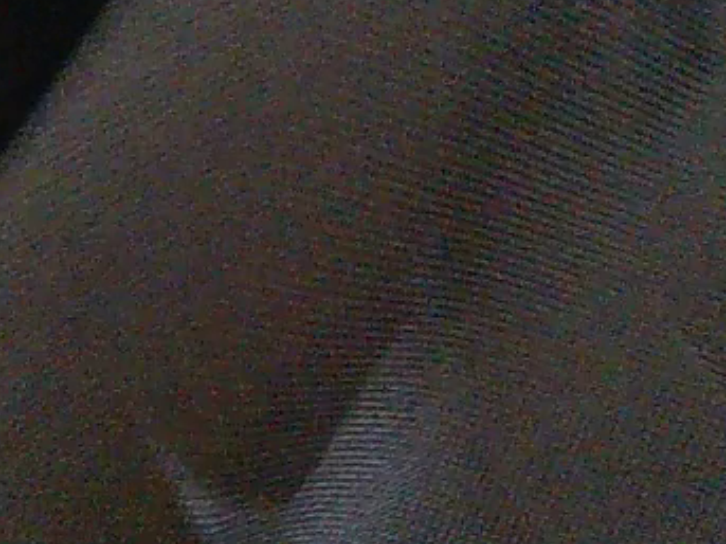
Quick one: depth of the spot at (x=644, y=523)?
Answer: 0.134 metres from the camera.
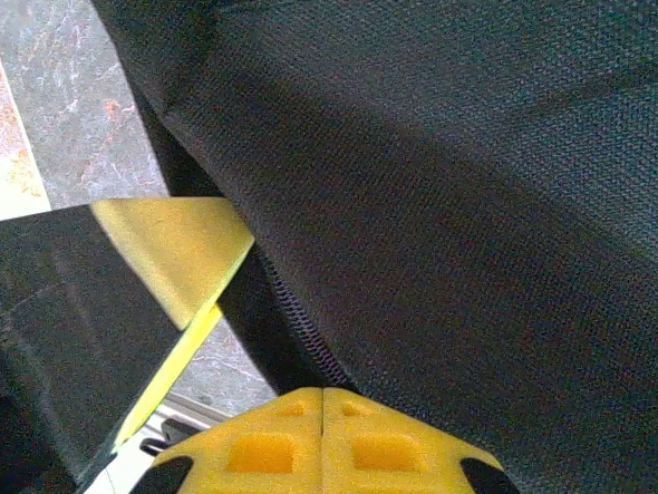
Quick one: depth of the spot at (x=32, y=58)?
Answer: 0.385 metres from the camera.
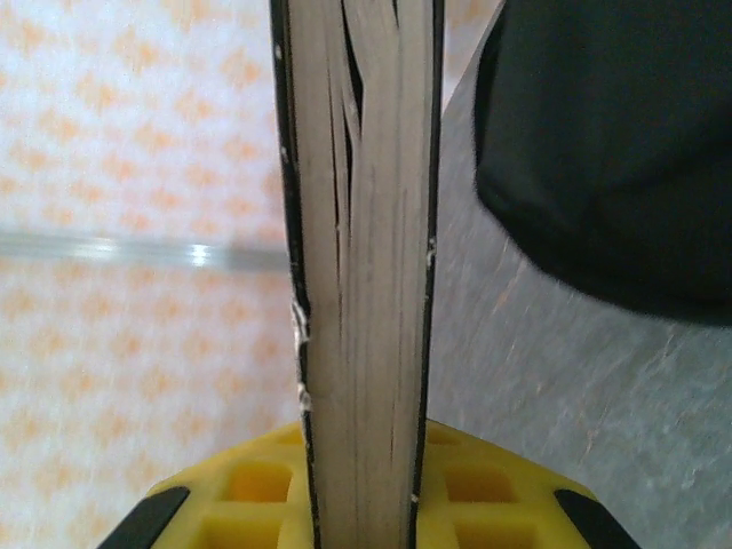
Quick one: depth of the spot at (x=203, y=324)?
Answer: 0.851 metres from the camera.
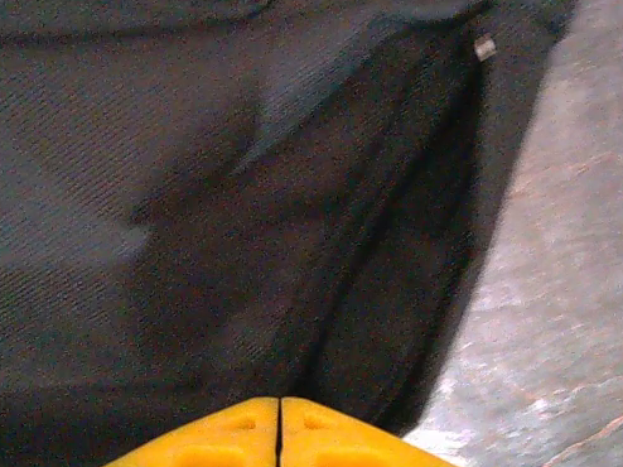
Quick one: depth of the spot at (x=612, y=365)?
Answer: 0.192 metres from the camera.
